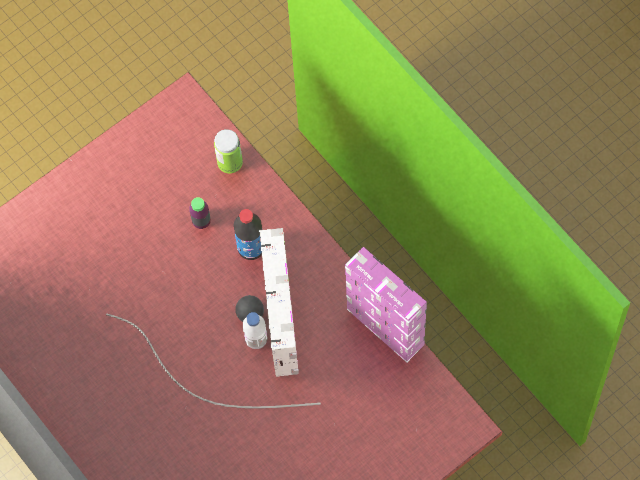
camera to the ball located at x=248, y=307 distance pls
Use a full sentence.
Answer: Seen from the camera, the ball located at x=248, y=307 lies at a depth of 4.82m.
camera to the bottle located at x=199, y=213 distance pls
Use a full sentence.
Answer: Seen from the camera, the bottle located at x=199, y=213 lies at a depth of 4.89m.
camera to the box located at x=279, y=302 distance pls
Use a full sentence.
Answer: Seen from the camera, the box located at x=279, y=302 lies at a depth of 4.69m.
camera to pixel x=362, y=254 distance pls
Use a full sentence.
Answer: Seen from the camera, pixel x=362, y=254 lies at a depth of 4.62m.
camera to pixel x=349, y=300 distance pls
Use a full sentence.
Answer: Seen from the camera, pixel x=349, y=300 lies at a depth of 4.81m.
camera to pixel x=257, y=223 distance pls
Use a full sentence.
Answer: Seen from the camera, pixel x=257, y=223 lies at a depth of 4.80m.
